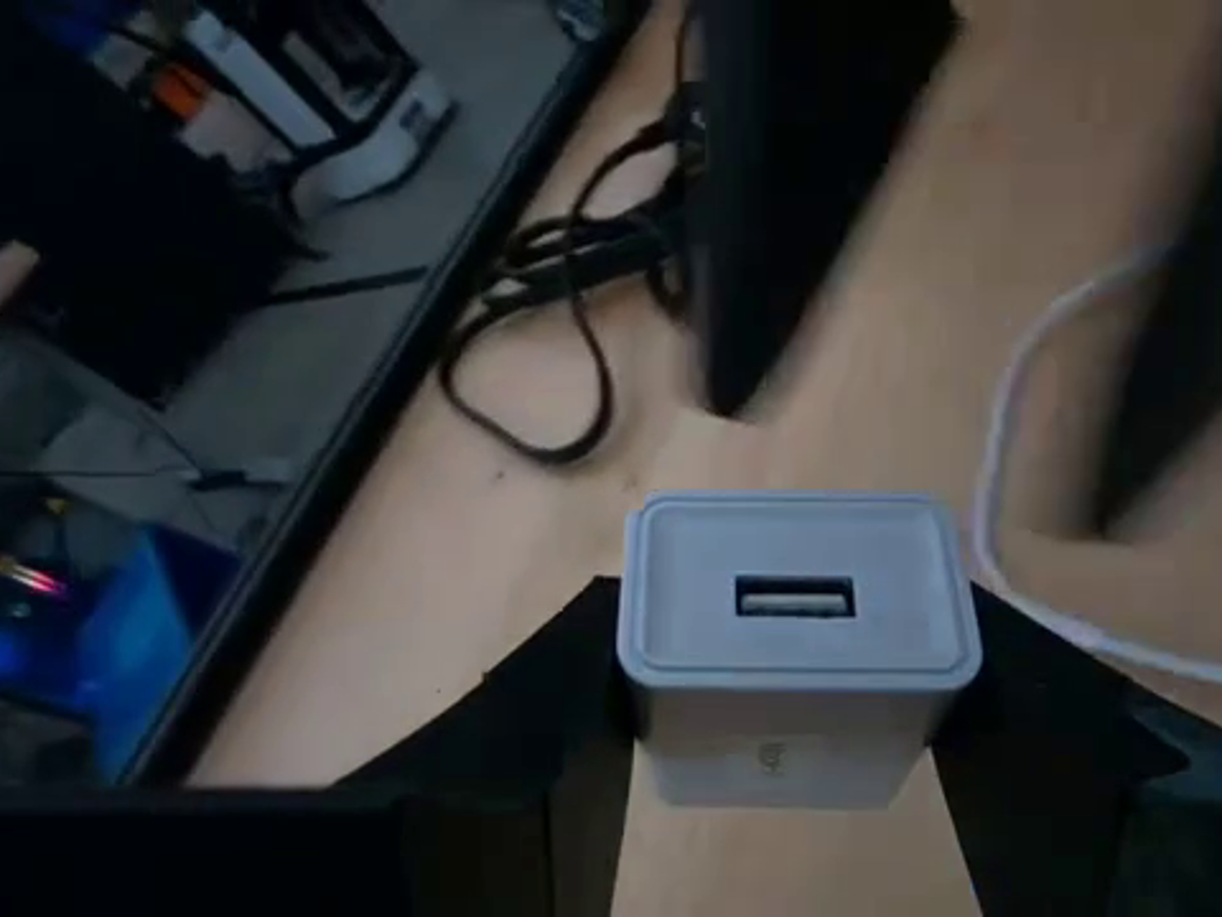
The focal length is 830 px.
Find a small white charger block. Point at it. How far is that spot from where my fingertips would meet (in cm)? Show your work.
Where the fingertips would meet: at (768, 610), depth ≈ 11.0 cm
Small white charger block: at (795, 622), depth ≈ 8.4 cm
Ahead = object depth - fingertip depth = 8.4 - 11.0 = -2.6 cm
Right of the fingertips ≈ 0.0 cm
Down from the fingertips ≈ -0.3 cm
Total distance = sqrt(ahead^2 + right^2 + down^2) = sqrt((-2.6)^2 + 0.0^2 + (-0.3)^2) = 2.6 cm
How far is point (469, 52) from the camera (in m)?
3.38
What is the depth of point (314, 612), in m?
0.34
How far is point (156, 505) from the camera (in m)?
2.19
